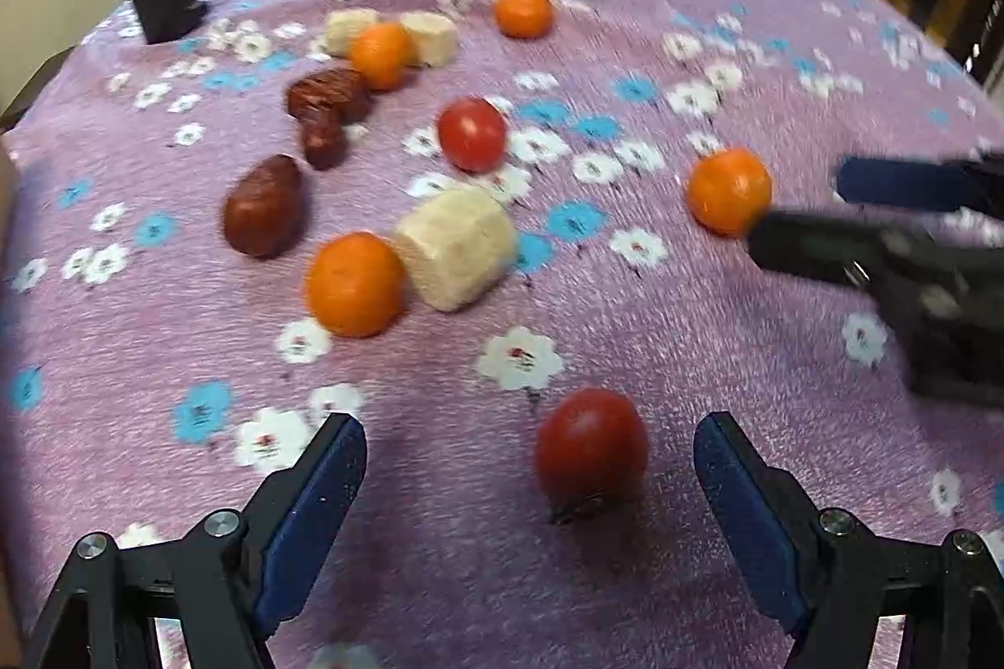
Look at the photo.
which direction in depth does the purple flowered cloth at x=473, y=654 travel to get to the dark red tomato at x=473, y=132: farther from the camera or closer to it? farther
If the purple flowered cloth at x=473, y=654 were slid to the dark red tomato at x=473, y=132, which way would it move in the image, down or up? up
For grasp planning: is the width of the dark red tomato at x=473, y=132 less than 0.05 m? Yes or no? yes
